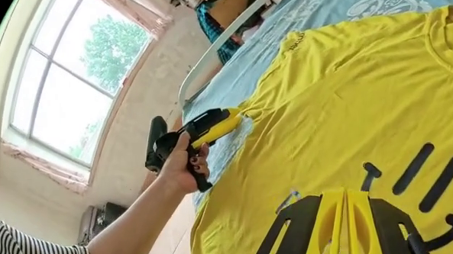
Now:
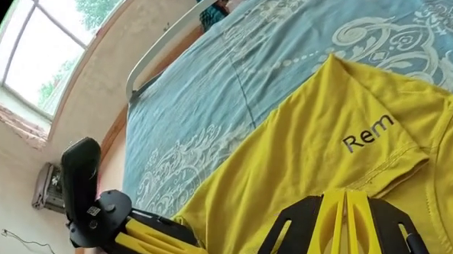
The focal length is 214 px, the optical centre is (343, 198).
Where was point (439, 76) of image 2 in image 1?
[420, 9]
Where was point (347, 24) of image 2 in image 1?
[354, 5]
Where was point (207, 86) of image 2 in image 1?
[259, 68]
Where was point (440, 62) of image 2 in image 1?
[419, 3]
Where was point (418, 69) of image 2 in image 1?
[406, 10]
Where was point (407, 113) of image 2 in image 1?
[405, 27]
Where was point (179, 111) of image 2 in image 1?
[239, 91]
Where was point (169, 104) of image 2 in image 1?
[227, 93]
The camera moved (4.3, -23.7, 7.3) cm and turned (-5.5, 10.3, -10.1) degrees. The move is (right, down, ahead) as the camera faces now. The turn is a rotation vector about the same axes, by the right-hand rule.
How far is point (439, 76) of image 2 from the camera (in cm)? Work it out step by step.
Same point in image 1: (420, 9)
Lens distortion: too large to triangulate
Estimated depth ≈ 25.3 cm
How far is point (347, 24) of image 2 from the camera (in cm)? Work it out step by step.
Same point in image 1: (354, 5)
Lens distortion: too large to triangulate
Estimated depth ≈ 33.2 cm
